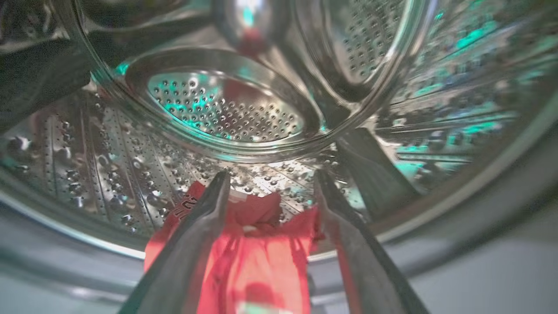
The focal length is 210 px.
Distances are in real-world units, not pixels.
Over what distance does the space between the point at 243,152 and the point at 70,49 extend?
11.28 inches

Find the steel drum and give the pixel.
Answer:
(226,109)

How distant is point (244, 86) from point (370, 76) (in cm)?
21.8

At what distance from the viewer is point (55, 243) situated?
0.418ft

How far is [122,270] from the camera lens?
144mm

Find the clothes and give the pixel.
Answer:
(257, 248)

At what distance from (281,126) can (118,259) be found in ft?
1.08

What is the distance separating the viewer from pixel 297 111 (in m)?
0.42

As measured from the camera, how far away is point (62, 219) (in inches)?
5.52

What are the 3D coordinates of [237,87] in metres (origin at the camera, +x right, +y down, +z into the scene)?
(-0.072, -0.116, 0.393)

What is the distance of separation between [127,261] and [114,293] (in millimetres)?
23

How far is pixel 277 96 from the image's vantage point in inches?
15.92

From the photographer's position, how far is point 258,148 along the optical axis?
0.44m

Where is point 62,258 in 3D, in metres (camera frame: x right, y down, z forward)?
(-0.132, 0.066, 0.125)

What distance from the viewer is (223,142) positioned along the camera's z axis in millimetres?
427

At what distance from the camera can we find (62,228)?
0.14 metres
